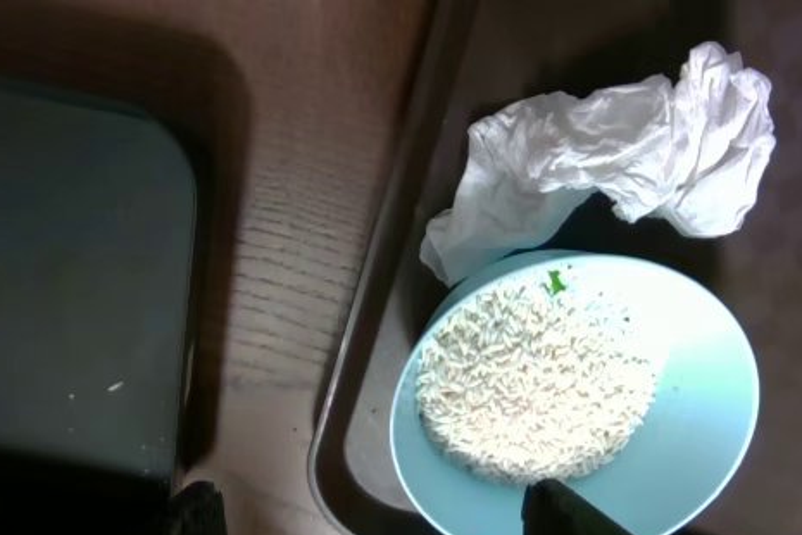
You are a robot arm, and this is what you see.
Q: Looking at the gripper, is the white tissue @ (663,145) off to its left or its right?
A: Right.
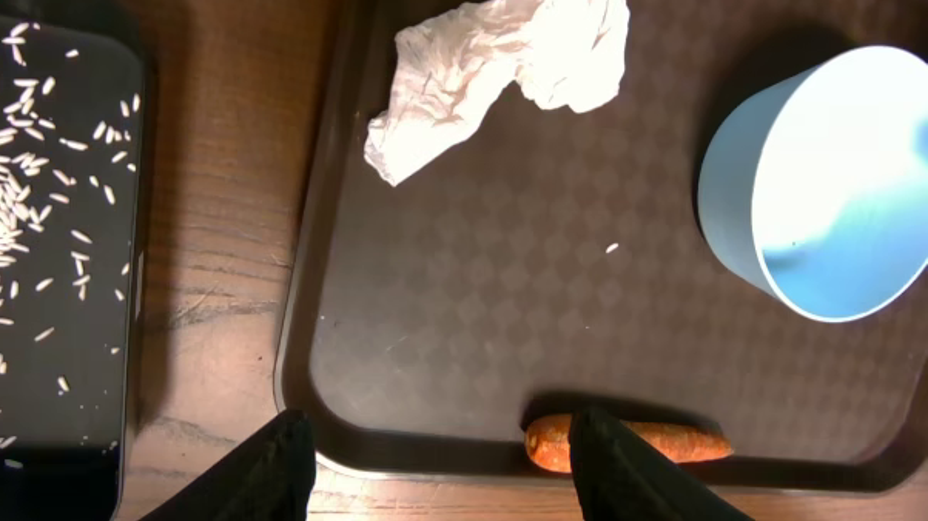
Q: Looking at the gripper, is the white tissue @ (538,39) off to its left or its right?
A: Right.
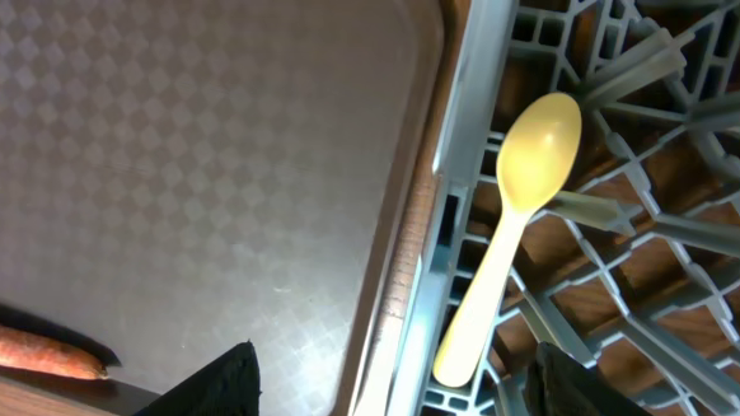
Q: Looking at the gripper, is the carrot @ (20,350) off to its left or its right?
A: Left.
